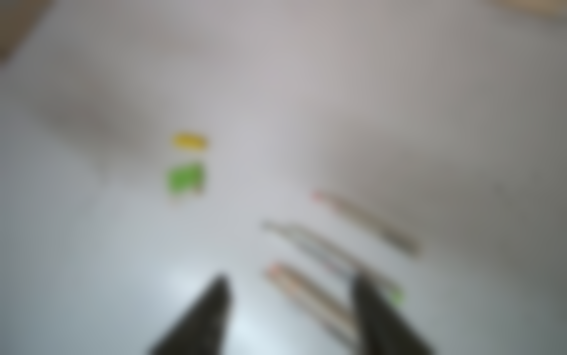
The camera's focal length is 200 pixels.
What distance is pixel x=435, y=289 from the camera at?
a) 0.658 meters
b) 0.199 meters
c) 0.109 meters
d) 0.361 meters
b
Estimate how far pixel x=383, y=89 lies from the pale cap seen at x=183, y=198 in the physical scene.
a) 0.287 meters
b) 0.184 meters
a
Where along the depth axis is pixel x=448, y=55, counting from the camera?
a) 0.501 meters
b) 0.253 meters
b
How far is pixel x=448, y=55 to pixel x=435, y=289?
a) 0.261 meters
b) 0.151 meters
a
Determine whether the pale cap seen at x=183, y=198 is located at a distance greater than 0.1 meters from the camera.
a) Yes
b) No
a
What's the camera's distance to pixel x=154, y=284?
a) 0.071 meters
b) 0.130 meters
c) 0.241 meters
c
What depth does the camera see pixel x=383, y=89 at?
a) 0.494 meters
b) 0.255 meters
b
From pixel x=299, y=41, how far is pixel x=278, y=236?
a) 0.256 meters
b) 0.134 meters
a
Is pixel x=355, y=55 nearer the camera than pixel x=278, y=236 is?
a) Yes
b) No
b
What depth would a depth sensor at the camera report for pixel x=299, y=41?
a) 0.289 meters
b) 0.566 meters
a
